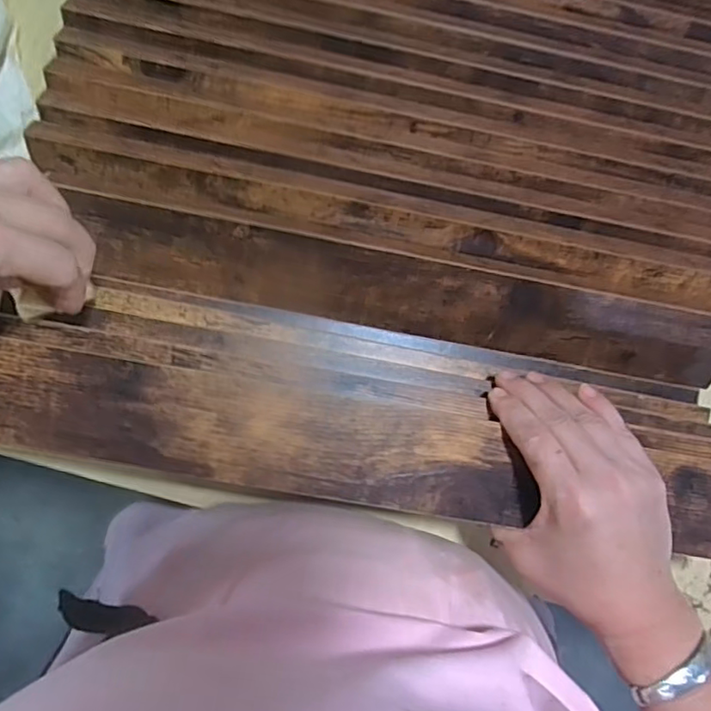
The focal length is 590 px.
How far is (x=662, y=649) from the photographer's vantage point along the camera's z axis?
30.1 centimetres

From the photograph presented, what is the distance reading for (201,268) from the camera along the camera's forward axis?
0.389 m

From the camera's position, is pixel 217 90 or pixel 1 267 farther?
pixel 217 90

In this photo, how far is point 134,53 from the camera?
35.8 centimetres

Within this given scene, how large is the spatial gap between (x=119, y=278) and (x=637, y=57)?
1.205 feet

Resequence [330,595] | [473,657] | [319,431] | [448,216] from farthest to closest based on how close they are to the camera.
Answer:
1. [448,216]
2. [319,431]
3. [330,595]
4. [473,657]

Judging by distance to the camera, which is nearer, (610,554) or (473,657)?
(473,657)

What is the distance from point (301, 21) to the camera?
0.366 meters

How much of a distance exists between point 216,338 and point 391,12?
230 mm

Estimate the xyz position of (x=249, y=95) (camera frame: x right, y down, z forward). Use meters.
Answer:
(-0.065, -0.159, 0.363)

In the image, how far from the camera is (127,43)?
358mm

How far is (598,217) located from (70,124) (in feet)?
1.092

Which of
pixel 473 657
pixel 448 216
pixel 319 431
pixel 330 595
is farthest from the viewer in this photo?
pixel 448 216

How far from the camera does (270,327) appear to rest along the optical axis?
38.5cm

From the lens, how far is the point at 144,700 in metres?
0.178

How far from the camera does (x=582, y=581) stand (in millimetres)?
312

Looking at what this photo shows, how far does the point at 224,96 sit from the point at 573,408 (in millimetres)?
282

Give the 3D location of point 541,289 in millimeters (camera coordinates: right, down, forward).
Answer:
(120, -43, 381)

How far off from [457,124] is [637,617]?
302mm

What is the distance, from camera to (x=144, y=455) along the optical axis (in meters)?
0.336

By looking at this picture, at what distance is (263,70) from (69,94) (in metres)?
0.117

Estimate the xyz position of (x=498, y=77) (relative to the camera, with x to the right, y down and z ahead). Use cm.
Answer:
(9.1, -17.6, 37.7)

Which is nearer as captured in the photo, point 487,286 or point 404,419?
point 404,419
